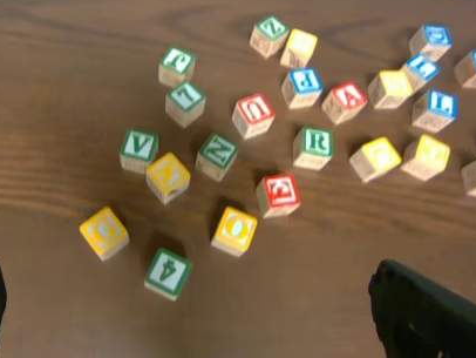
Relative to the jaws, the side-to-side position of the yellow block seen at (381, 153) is 193 millimeters to the right.
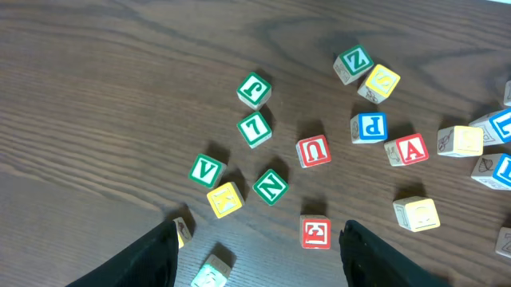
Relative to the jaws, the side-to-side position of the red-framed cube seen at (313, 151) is 62 millimeters to the right.
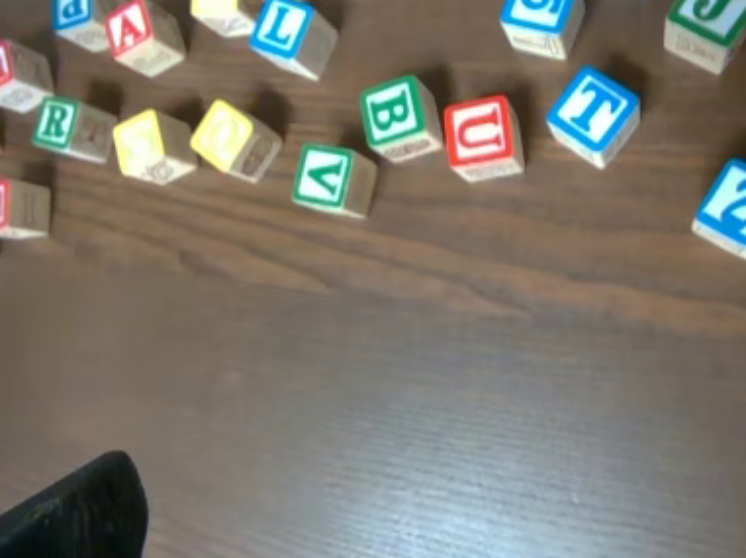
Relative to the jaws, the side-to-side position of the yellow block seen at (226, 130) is 116 millimeters to the left.
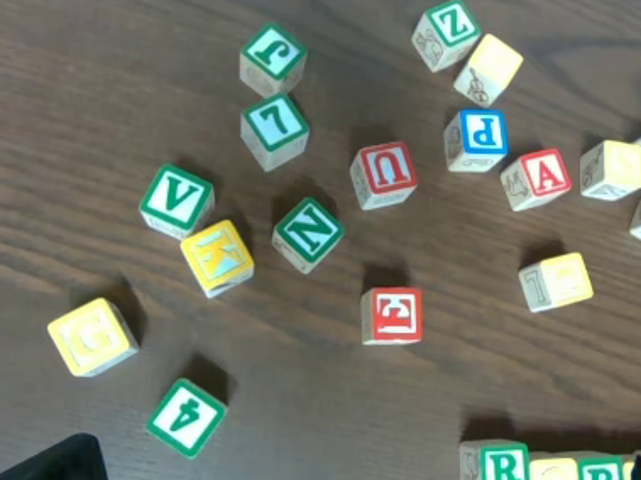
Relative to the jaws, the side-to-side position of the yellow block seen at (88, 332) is 139 millimeters to the left.
